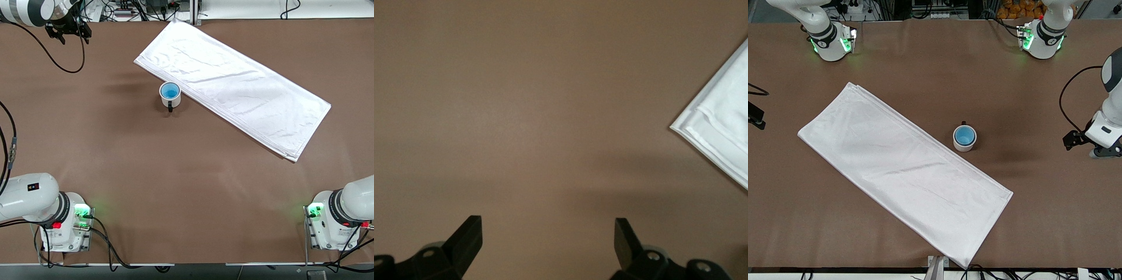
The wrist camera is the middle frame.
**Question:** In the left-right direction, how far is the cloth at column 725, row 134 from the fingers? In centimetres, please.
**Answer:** 27.0 cm to the right

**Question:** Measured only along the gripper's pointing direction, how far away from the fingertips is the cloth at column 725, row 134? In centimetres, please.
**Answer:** approximately 20.3 cm

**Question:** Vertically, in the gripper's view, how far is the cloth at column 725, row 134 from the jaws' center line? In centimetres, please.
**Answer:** 5.7 cm up

